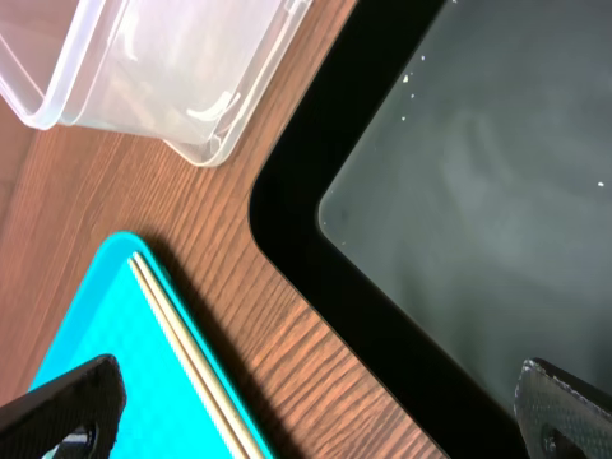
### Let me know the depth of pixel column 50, row 29. In cm, please. Roughly is fine. Format: JSON
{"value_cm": 29}

### Please give distance of pixel column 12, row 392 from pixel column 111, row 195. In cm, please. Roughly is fine. Format: JSON
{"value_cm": 27}

### How far does the camera sit from pixel column 223, row 60? In cm, please. Roughly is fine. Format: JSON
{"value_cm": 23}

### Identify the one closer to the camera: pixel column 111, row 195 or pixel column 12, row 392. Format: JSON
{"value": "pixel column 111, row 195"}

### Report the depth value at pixel column 547, row 383. In cm, please. Roughly is fine. Format: JSON
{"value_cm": 8}

### What is the depth value of pixel column 162, row 330? In cm, please. Roughly is fine. Format: JSON
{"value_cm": 29}

